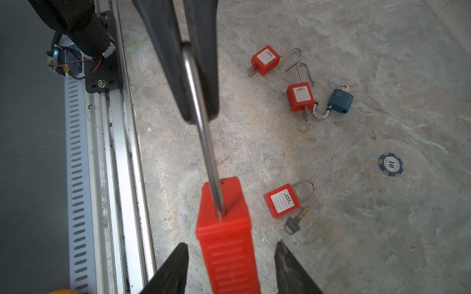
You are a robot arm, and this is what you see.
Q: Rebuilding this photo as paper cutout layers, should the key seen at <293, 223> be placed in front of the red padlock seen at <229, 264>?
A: no
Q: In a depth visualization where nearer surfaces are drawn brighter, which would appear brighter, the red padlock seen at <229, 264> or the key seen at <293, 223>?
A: the red padlock
